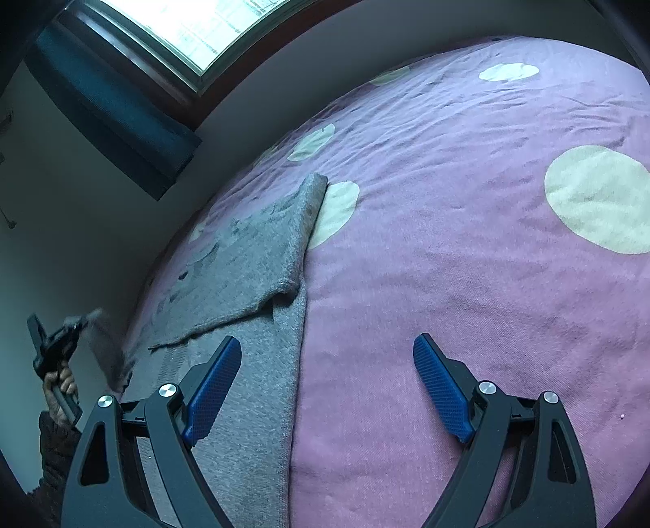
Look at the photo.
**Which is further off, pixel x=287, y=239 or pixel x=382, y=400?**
Comparing how far pixel x=287, y=239 and pixel x=382, y=400 are from the camera, the farther is pixel x=287, y=239.

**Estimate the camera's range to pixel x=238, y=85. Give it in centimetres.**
Pixel x=238, y=85 appears at a camera distance of 55.2 centimeters.

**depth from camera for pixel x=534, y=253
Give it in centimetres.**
The z-distance from the camera to pixel x=534, y=253 is 9.8 centimeters.

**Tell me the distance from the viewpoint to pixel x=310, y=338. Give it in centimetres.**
Pixel x=310, y=338 appears at a camera distance of 16.2 centimeters.

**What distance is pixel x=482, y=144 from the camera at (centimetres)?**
From the lens, pixel x=482, y=144 is about 16.4 centimeters away.

